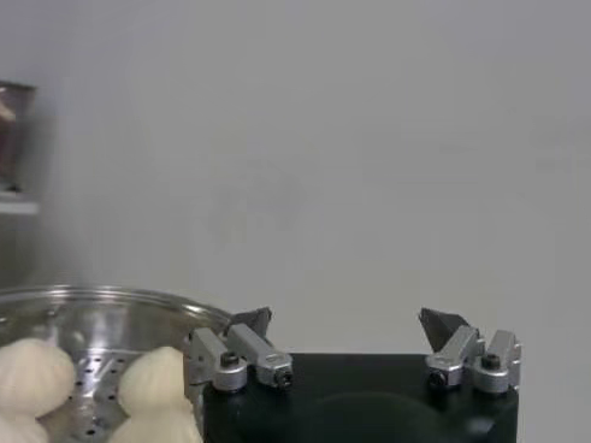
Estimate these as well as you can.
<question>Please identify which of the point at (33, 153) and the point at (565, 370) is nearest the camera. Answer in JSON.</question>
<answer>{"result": "point at (565, 370)"}</answer>
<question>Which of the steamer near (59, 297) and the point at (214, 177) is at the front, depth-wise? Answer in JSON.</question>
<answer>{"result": "steamer near (59, 297)"}</answer>
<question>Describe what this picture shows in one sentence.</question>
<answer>A black gripper with metallic fingers is in front of a plain grey wall, with white buns in a perforated metal steamer at the lower left.</answer>
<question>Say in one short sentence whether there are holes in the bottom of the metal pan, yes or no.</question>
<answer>Yes, the bottom of the pan has holes in it.</answer>
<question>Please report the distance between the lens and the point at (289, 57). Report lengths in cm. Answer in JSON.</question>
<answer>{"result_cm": 64.1}</answer>
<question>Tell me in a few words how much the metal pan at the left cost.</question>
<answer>Can't tell from the photo.</answer>
